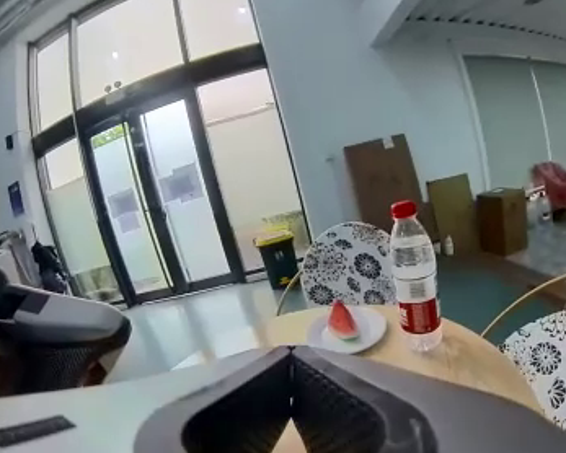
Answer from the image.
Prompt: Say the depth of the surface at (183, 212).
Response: Depth: 2.84 metres.

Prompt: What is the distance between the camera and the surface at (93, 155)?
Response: Close to 2.71 metres.

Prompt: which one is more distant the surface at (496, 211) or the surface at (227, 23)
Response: I think the surface at (227, 23).

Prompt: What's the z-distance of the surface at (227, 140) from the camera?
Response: It's 2.70 metres away.

